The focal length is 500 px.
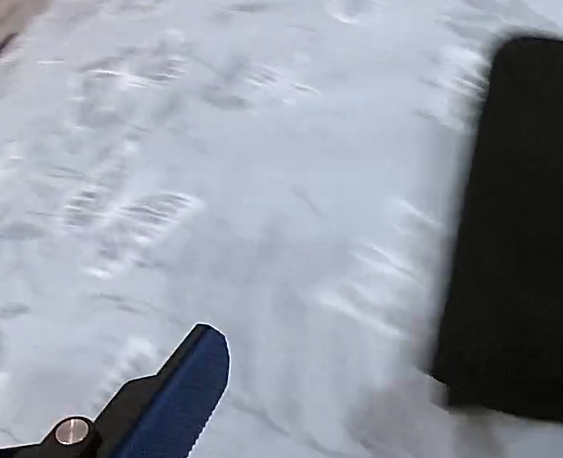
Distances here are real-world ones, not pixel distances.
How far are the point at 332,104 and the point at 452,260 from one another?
157 mm

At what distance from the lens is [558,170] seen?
198 millimetres

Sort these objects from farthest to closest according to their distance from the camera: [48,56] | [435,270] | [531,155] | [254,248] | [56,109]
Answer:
1. [48,56]
2. [56,109]
3. [254,248]
4. [435,270]
5. [531,155]

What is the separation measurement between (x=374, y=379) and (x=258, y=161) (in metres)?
0.162

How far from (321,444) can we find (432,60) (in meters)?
0.271

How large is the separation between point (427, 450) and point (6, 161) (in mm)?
423

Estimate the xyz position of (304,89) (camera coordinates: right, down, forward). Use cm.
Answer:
(1.5, -10.1, 35.2)

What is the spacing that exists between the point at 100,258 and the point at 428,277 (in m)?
0.201

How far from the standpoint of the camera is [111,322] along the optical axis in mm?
270

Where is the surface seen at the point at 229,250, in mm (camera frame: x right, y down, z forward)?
(-29, 12, 276)

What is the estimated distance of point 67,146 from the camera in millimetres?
397

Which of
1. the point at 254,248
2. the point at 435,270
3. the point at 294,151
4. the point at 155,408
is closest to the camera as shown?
the point at 155,408

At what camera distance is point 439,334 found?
0.671 ft

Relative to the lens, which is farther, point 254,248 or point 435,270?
point 254,248

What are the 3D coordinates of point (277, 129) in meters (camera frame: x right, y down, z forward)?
(-0.004, -0.066, 0.330)

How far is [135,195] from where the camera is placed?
1.082 ft

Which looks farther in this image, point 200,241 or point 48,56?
point 48,56

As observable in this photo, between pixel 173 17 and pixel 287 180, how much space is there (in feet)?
1.042

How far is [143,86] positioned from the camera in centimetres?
42.2

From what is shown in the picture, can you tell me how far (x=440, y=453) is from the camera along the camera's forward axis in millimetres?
178

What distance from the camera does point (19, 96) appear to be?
50.2 centimetres

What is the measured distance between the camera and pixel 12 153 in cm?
42.3

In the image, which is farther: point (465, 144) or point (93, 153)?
point (93, 153)
